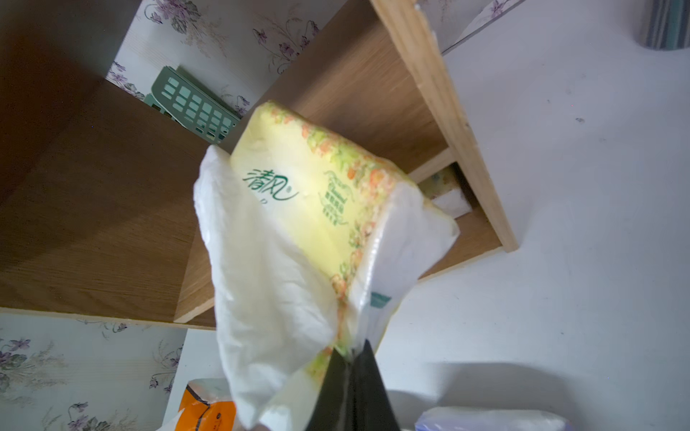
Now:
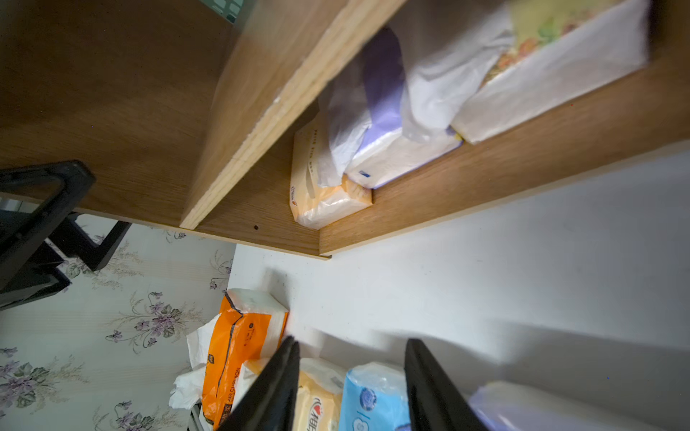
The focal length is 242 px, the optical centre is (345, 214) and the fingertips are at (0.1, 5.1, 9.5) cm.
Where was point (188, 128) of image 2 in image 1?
[181, 234]
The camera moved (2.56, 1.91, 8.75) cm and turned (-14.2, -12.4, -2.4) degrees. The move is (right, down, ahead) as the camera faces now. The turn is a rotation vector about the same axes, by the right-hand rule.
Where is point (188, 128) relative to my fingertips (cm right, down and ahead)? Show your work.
In image 1: (181, 234)
Lens distortion: small
Without the rotation = (181, 234) rotated by (14.2, 12.4, 2.4) degrees = (248, 169)
Disparity in x = 248 - 188 = 60 px
Pixels from centre = 248 - 345 = -97 px
Depth = (focal length * move right - pixels from centre * move ahead) / disparity = (242 * 2.56 - (-97) * 8.75) / 60 = (619.52 - (-848.75)) / 60 = 1468.27 / 60 = 24.5 cm
Right of the camera ≈ -15.9 cm
Down from the camera ≈ -8.2 cm
From the fingertips = (right, down, depth) - fingertips = (-15.9, -8.2, 24.5) - (0.1, 5.1, 9.5) = (-16.0, -13.3, 15.0) cm
Between the fingers? no
